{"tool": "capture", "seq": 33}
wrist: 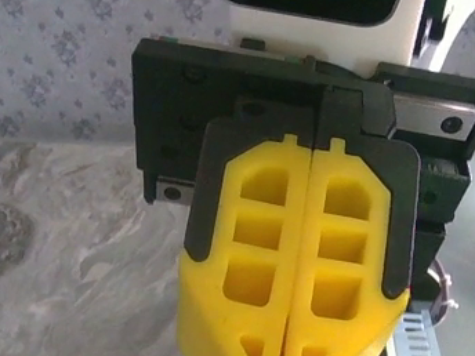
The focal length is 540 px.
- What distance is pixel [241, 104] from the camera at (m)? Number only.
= 0.142
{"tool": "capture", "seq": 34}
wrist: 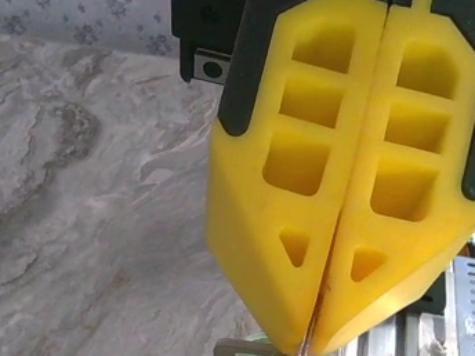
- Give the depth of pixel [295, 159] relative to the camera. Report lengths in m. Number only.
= 0.100
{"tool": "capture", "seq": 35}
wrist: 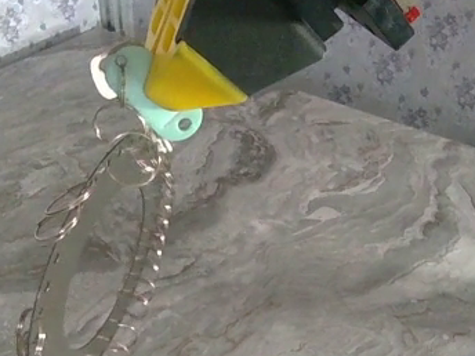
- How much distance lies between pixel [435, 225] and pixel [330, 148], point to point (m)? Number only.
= 0.161
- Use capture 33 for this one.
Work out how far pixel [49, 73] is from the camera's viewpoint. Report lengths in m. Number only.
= 0.773
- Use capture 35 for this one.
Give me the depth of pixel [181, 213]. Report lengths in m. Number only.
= 0.529
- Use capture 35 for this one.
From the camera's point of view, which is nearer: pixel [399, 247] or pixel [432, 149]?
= pixel [399, 247]
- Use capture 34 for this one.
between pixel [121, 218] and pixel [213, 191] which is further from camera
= pixel [121, 218]
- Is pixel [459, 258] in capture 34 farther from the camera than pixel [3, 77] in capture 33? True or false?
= false
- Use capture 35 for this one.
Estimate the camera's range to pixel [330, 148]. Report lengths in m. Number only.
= 0.642
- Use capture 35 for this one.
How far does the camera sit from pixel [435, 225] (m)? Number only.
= 0.535
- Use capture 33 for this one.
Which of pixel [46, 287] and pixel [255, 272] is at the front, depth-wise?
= pixel [255, 272]
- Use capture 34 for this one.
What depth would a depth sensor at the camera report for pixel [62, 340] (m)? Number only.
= 0.406
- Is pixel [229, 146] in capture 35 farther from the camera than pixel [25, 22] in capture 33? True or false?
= false
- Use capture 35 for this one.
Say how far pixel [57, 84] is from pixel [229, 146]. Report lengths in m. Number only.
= 0.264
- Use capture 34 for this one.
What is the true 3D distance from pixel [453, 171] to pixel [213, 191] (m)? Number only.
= 0.043
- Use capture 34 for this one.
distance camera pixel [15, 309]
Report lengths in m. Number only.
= 0.427
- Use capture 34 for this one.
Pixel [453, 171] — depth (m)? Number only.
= 0.094
